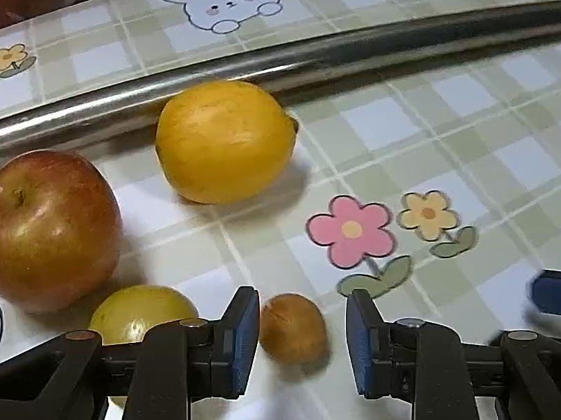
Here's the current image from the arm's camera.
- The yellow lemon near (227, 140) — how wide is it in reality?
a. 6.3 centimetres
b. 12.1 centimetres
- a.
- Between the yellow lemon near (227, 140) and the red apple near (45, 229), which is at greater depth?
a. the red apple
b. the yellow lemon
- b.
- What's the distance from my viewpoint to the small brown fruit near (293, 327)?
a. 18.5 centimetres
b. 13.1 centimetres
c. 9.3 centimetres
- a.
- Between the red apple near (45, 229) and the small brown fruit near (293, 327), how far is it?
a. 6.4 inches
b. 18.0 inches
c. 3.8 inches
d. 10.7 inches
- c.
